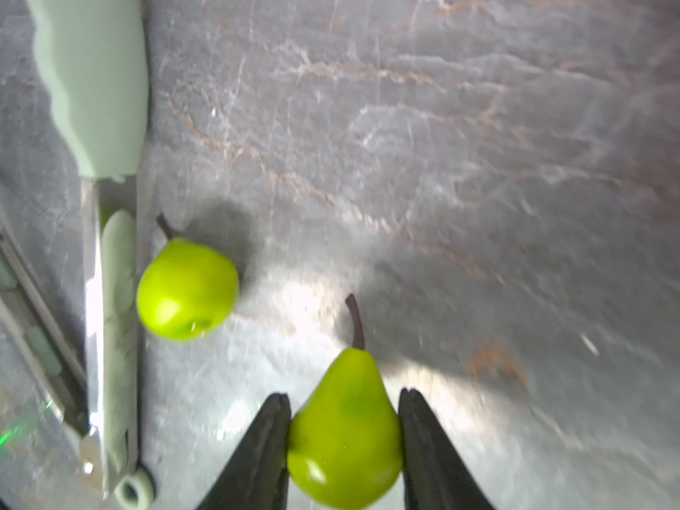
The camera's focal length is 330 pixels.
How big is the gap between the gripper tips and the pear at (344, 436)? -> 1.6 cm in a straight line.
